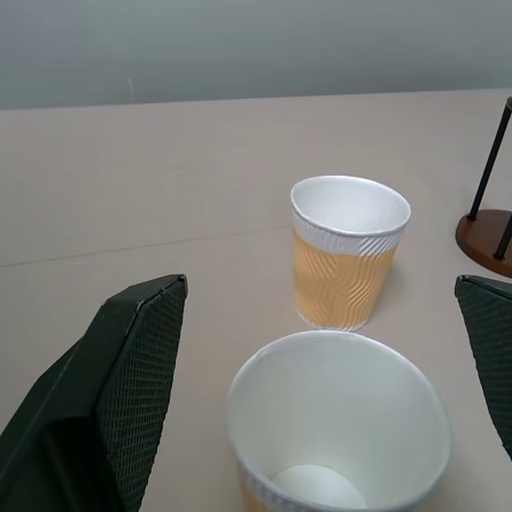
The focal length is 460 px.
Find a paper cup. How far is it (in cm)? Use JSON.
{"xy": [326, 462], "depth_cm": 20.5}
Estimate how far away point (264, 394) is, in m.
0.183
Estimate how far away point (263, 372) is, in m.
0.183
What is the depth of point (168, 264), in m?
0.339
